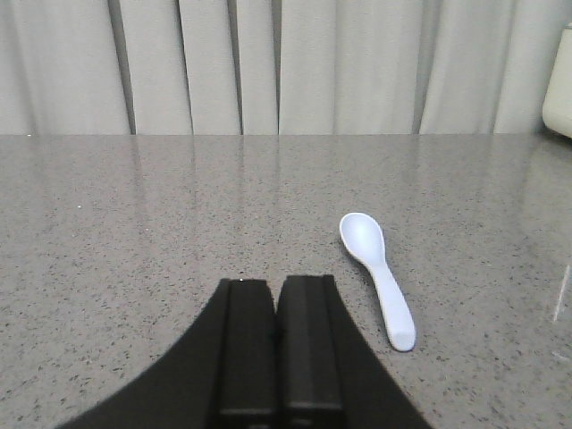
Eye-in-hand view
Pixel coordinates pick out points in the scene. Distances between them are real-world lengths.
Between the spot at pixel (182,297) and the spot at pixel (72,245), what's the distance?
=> 0.136 m.
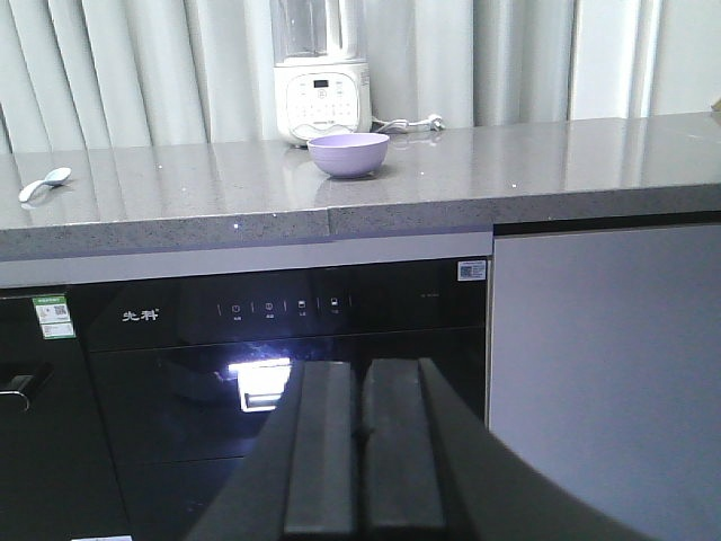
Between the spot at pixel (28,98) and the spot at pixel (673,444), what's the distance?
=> 1.504 m.
